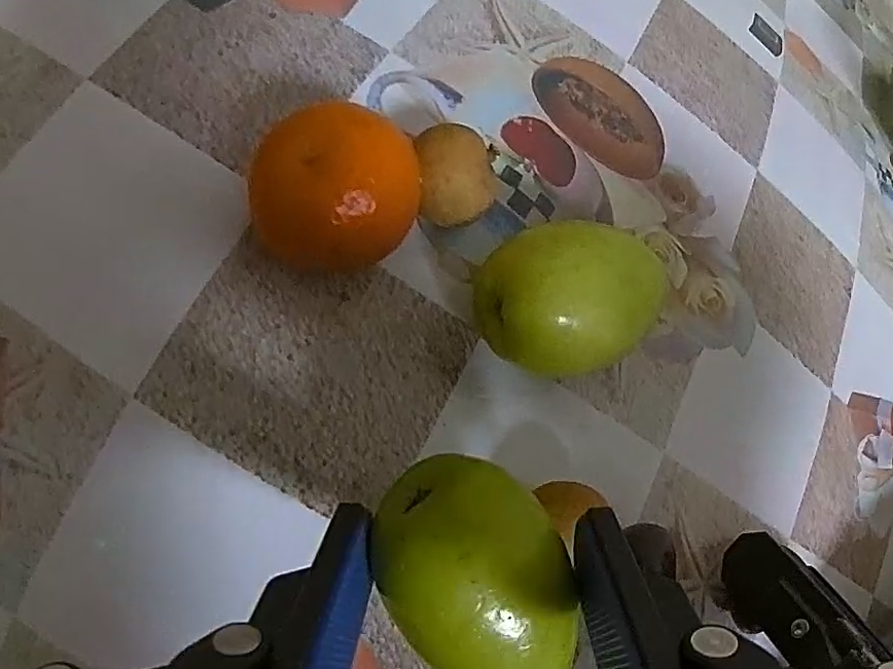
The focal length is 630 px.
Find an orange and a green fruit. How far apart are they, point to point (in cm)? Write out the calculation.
Orange: pixel (332, 176), depth ≈ 12.7 cm
Green fruit: pixel (469, 565), depth ≈ 9.8 cm
Offset across the image ≈ 7.7 cm
Depth offset = 12.7 - 9.8 = 2.9 cm
Total distance = √(offset across the image² + depth offset²) = √(7.7² + 2.9²) = 8.2 cm
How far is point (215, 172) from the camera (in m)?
0.149
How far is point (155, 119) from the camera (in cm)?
14.6
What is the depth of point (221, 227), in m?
0.147
